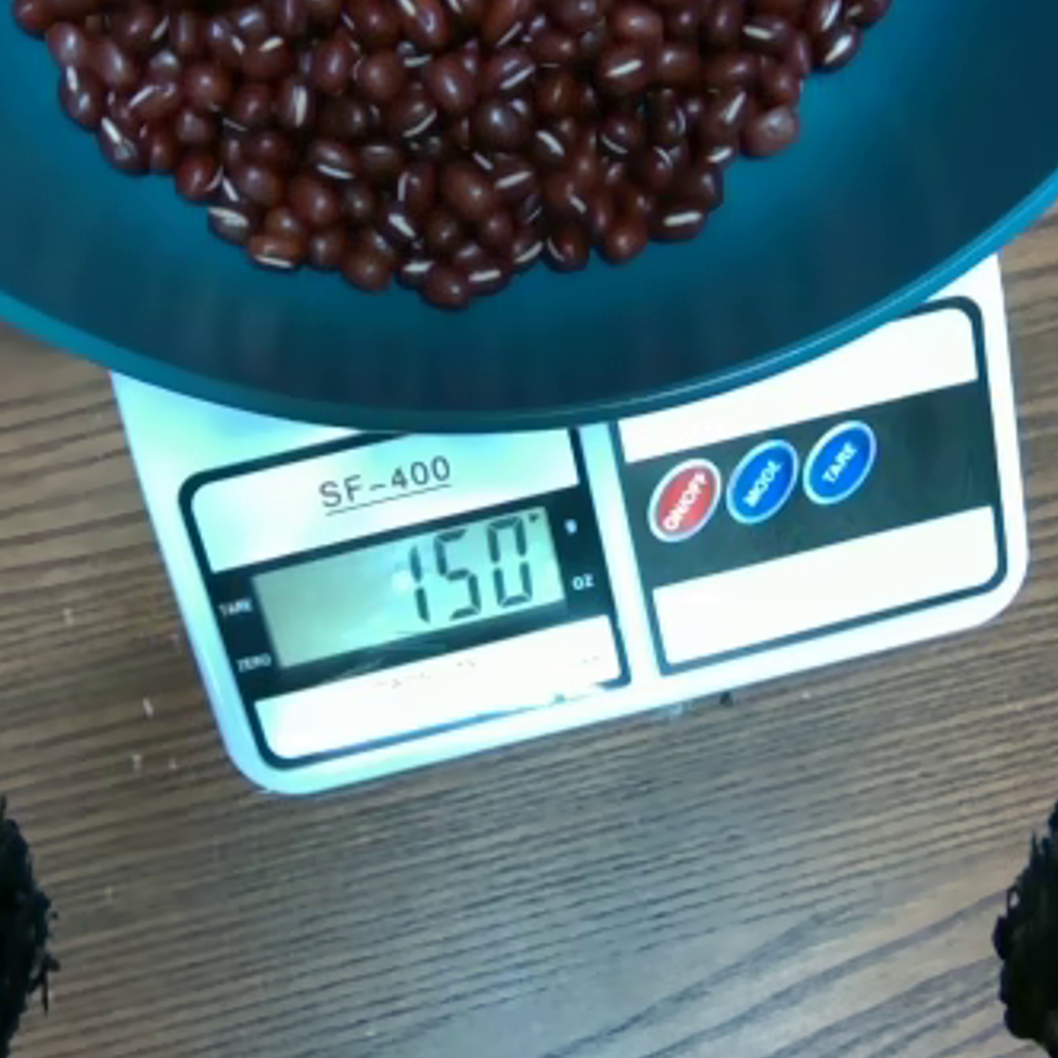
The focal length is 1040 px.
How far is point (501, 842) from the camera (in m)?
0.207
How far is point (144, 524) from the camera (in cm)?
19.5
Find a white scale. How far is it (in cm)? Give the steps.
Location: (463, 594)
Endpoints: (178, 589), (1018, 476)
Span in the image = √((1018 - 178)² + (589 - 476)²) = 848 px
Actual span ≈ 15.2 cm
Depth = focal length × actual span / span in the image = 1040 × 15.2 / 848 = 18.6 cm
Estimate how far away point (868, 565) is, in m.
0.191
